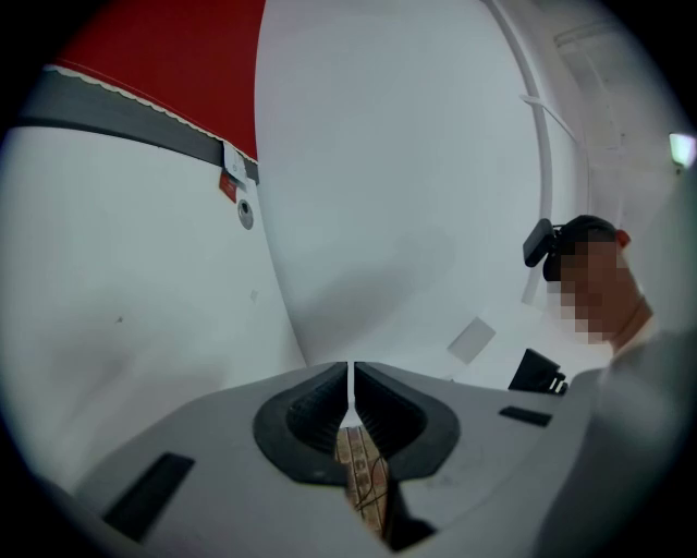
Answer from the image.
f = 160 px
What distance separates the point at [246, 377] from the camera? 228mm.
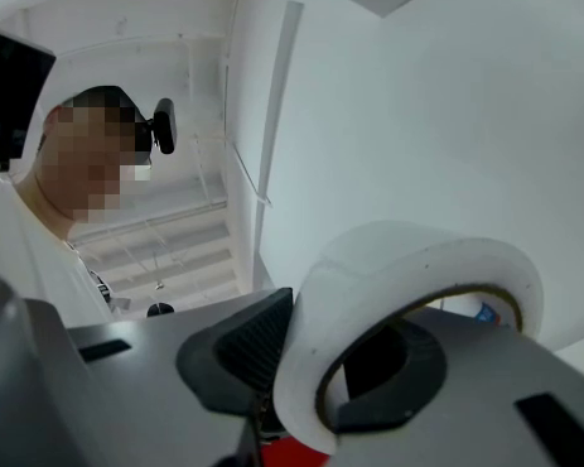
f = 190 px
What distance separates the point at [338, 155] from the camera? 623mm.
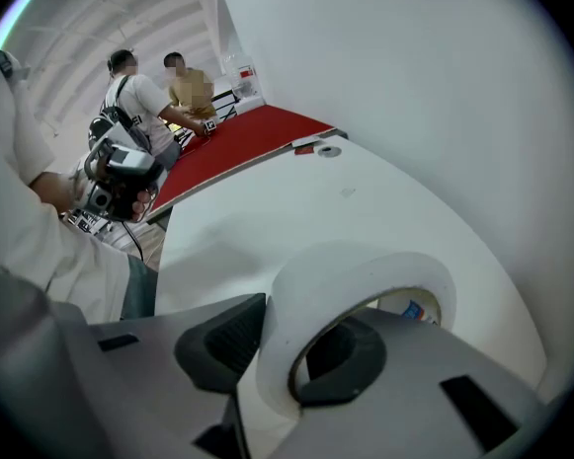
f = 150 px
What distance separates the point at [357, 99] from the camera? 309mm.
